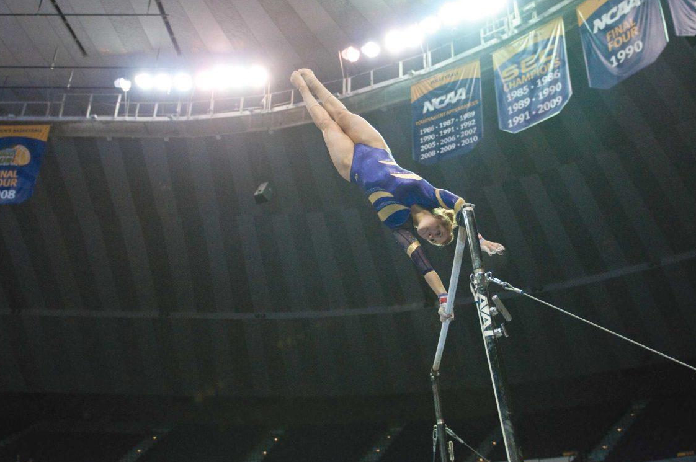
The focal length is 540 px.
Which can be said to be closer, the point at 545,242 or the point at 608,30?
the point at 608,30

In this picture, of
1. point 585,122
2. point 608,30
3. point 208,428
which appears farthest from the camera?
point 208,428

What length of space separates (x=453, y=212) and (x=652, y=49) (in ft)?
24.1

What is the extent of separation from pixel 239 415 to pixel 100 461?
187 inches

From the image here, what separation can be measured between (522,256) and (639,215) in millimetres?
3132

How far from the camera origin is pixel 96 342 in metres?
18.7

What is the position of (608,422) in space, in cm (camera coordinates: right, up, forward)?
(773, -569, 1622)

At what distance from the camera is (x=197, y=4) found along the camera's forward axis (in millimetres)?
17912

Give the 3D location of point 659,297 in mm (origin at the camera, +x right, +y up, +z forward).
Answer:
(8494, -1829, 14883)

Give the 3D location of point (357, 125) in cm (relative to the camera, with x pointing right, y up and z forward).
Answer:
(10, 113, 581)

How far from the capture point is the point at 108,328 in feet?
60.8

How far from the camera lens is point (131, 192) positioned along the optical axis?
1694 cm

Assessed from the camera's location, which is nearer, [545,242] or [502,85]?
[502,85]

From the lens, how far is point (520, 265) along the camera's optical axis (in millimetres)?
15561

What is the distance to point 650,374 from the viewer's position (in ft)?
54.0

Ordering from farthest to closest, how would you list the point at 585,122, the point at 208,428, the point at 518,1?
the point at 208,428
the point at 518,1
the point at 585,122

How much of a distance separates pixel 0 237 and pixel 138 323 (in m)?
5.13

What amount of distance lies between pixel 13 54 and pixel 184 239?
386 inches

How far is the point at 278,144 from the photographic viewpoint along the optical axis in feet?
52.5

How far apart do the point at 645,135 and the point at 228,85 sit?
1276cm

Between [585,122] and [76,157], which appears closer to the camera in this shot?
[585,122]

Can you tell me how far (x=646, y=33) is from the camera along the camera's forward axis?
10.1 meters

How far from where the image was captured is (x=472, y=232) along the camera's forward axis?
4.02 m
